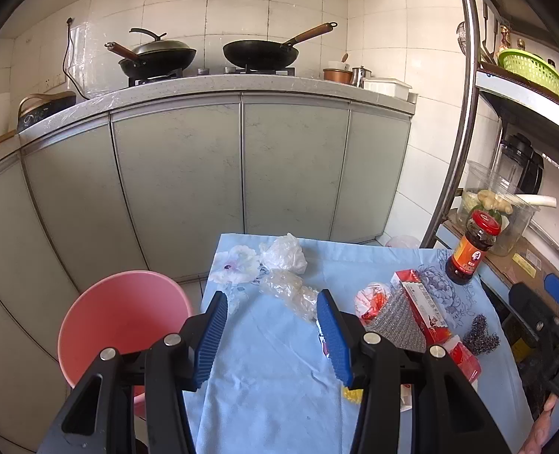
(1) Tell me the distance between the camera and point (268, 175). A rough figure will do.
Solution: Around 77 cm.
(2) From where the camera is, is point (262, 55) the more distant one compared to point (389, 308)? Yes or no?
Solution: Yes.
(3) which is deeper point (272, 306) or point (244, 349)
Solution: Point (272, 306).
